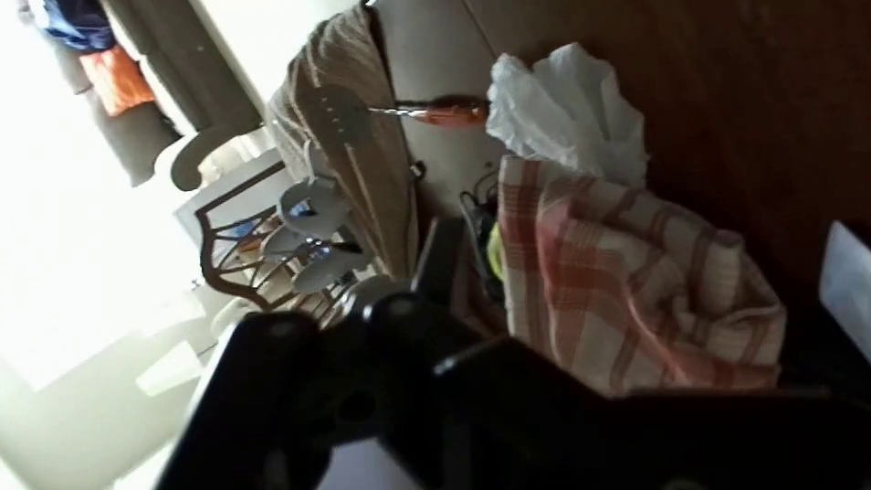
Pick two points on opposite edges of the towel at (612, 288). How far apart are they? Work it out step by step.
Physical size ~ 17.1 cm
Endpoints: (503, 255), (782, 340)
Size in pixels = sqrt((782 - 503)**2 + (340 - 255)**2) = 292 px
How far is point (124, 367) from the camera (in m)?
4.894
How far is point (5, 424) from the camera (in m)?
4.633
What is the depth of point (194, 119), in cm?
464.0
